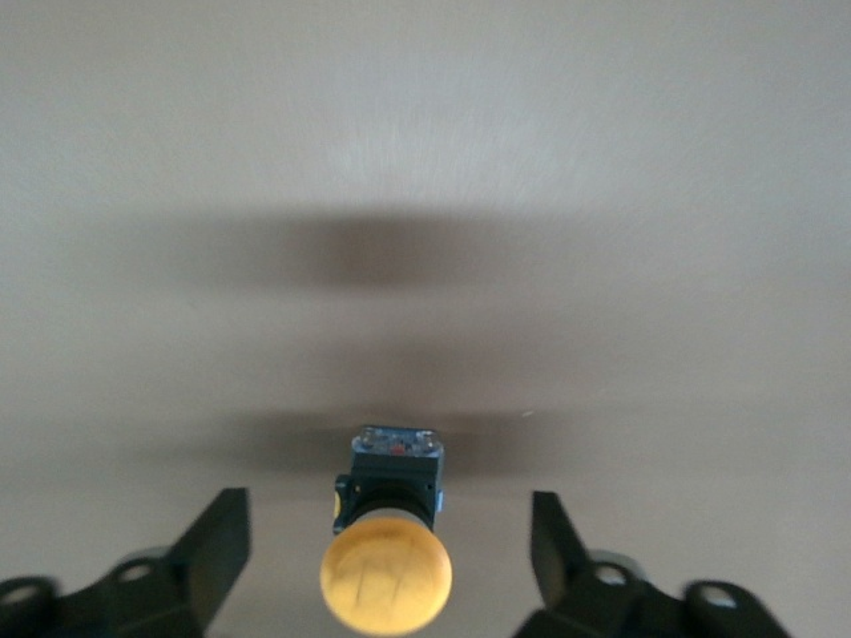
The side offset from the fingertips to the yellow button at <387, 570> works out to 0.001 m to the left.
